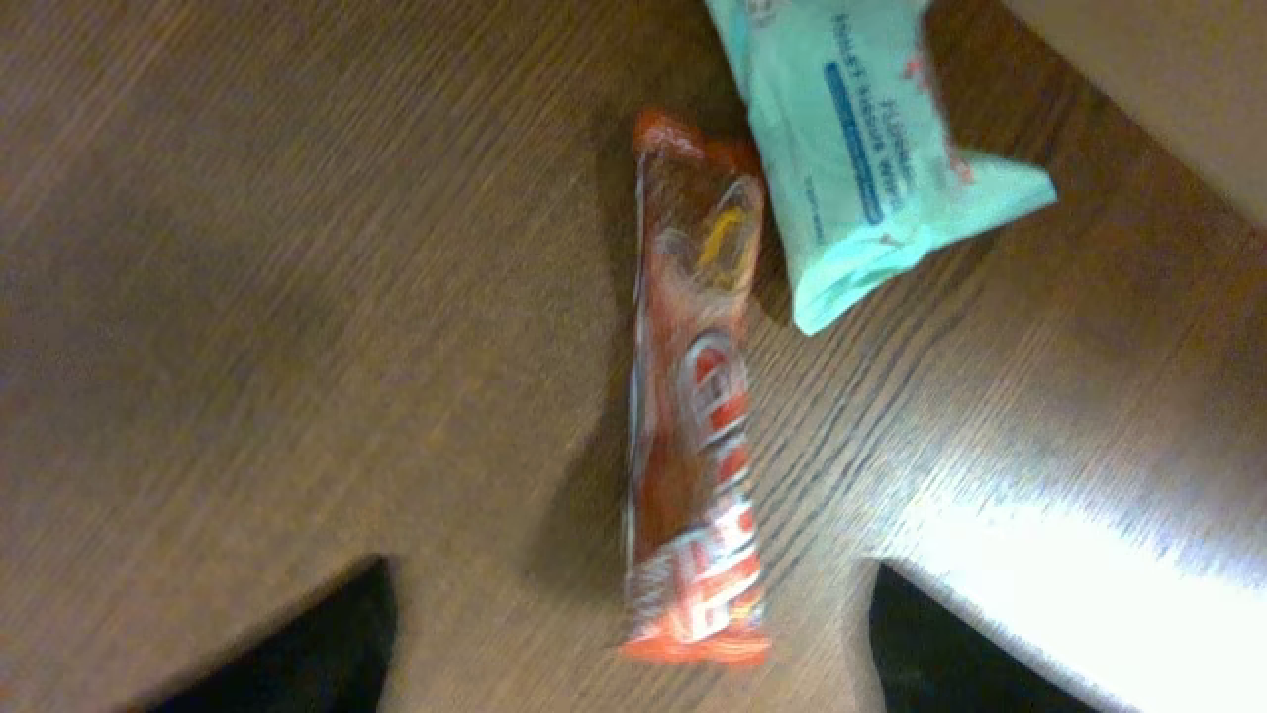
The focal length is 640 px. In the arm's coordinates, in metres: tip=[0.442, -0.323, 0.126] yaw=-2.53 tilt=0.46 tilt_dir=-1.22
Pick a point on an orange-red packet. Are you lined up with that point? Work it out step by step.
Orange-red packet: pixel (693, 565)
Going straight down, the gripper lands at: (581, 457)
Offset right in the image ≈ 0.034 m
Offset up in the image ≈ -0.029 m
Image right, in the arm's axes = (cos(yaw), sin(yaw)) = (cos(-2.53), sin(-2.53)) = (-0.819, -0.574)
Image up, in the arm's axes = (-sin(yaw), cos(yaw)) = (0.574, -0.819)
Move = offset right * image right + offset up * image up = 0.034 * (-0.819, -0.574) + (-0.029) * (0.574, -0.819) = (-0.044, 0.004) m
Goal = tip + move = (0.442, -0.323) + (-0.044, 0.004) = (0.398, -0.319) m
Length of the move = sqrt((-0.044)^2 + 0.004^2) = 0.044 m
Lined up (within 0.02 m)? 0.044 >= 0.02, so no
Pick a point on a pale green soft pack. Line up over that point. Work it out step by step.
Pale green soft pack: pixel (881, 195)
Going straight down, the gripper lands at: (581, 457)
Offset right in the image ≈ 0.092 m
Offset up in the image ≈ 0.087 m
Image right, in the arm's axes = (cos(yaw), sin(yaw)) = (cos(-2.53), sin(-2.53)) = (-0.819, -0.574)
Image up, in the arm's axes = (-sin(yaw), cos(yaw)) = (0.574, -0.819)
Move = offset right * image right + offset up * image up = 0.092 * (-0.819, -0.574) + 0.087 * (0.574, -0.819) = (-0.025, -0.124) m
Goal = tip + move = (0.442, -0.323) + (-0.025, -0.124) = (0.417, -0.447) m
Length of the move = sqrt((-0.025)^2 + (-0.124)^2) = 0.126 m
Lined up before the move (within 0.02 m)? 0.126 >= 0.02, so no
